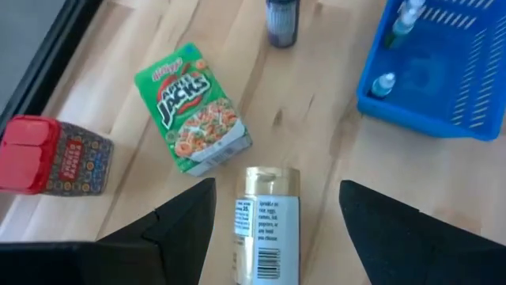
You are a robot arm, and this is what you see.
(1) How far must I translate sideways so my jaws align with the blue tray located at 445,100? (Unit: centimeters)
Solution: right 18.8
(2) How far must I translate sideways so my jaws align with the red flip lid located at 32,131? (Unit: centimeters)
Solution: left 20.0
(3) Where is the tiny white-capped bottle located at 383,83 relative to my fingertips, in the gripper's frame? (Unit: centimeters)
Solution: right 10.7; up 2.8; forward 14.2
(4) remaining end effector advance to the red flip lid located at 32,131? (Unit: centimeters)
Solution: 10.9
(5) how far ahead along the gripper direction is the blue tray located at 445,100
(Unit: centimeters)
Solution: 17.0
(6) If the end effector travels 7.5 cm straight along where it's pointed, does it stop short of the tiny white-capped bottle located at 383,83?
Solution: yes
